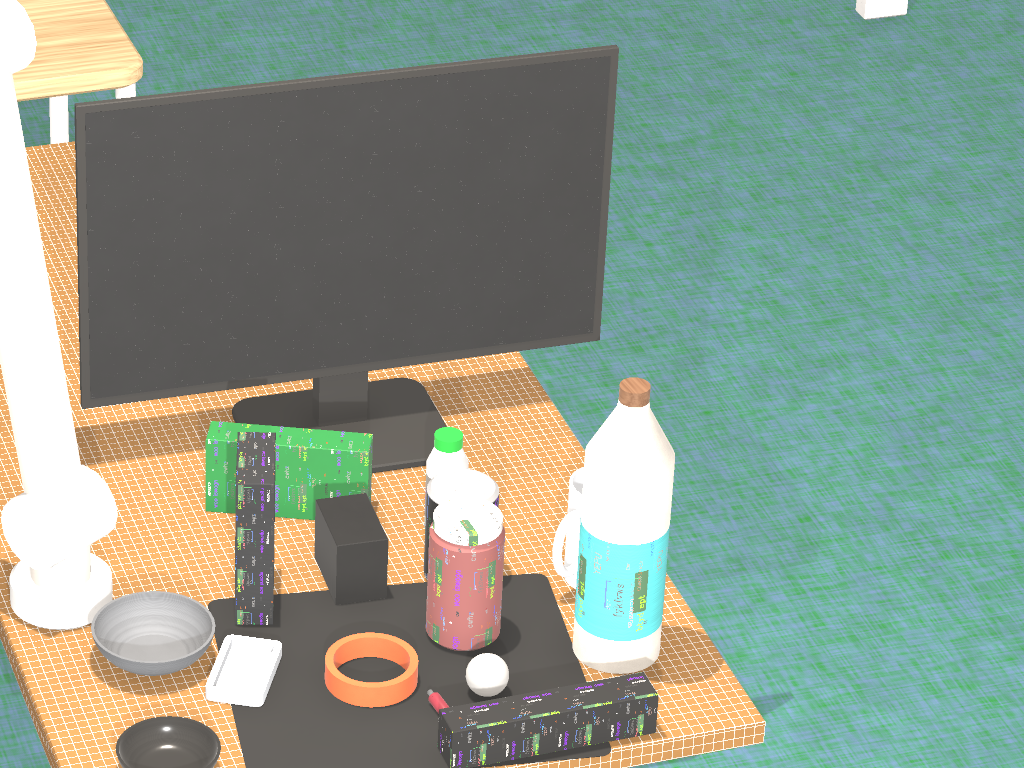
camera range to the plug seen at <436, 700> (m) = 3.58
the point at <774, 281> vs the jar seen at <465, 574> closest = jar seen at <465, 574>
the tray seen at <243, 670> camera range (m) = 3.62
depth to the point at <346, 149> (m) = 3.82
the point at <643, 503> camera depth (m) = 3.55
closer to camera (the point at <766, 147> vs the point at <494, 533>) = point at <494, 533>
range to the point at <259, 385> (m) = 3.94
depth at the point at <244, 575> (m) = 3.66
